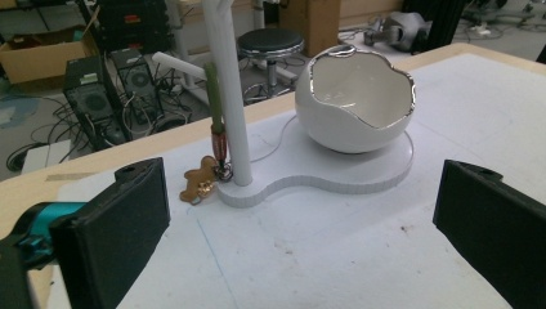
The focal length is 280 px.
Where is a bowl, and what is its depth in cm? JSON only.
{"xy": [356, 93], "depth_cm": 36.5}
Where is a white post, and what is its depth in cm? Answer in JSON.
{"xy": [222, 32], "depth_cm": 20.5}
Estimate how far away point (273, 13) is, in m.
2.394
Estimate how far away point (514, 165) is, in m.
0.332
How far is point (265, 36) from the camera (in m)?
1.330
